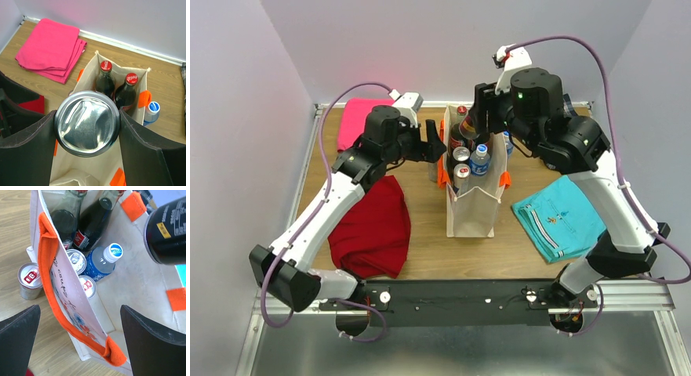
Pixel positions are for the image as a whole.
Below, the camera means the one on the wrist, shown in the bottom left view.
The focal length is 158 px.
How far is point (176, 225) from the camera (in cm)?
11.5
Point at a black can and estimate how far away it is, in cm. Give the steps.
Pixel: (182, 225)
Edge pixels: (178, 199), (178, 264)
Size in pixels = 264 - 199 = 65 px
True size ~ 5.0 cm
Distance = focal length * true size / size in pixels = 158 * 5.0 / 65 = 12.2 cm
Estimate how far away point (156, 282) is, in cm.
29.7
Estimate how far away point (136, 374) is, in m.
0.10
